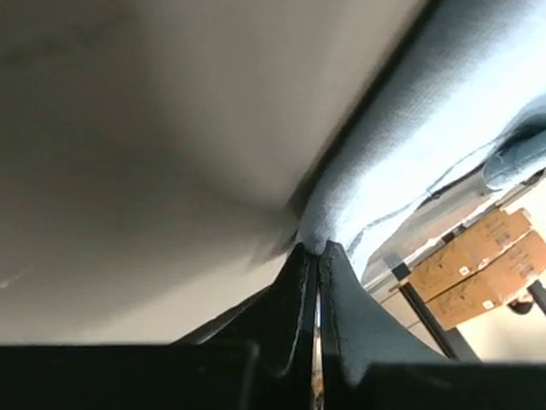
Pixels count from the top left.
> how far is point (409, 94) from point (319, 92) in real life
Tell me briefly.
Around 2.5 cm.
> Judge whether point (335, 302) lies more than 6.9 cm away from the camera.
yes
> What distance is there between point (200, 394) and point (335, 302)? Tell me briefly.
About 6.6 cm.
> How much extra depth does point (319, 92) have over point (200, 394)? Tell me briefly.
By about 4.0 cm.
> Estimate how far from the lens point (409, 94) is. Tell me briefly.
The camera is 9.1 cm from point (409, 94).
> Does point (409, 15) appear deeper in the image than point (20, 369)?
yes
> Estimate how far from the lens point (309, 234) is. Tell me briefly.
Approximately 13.2 cm.
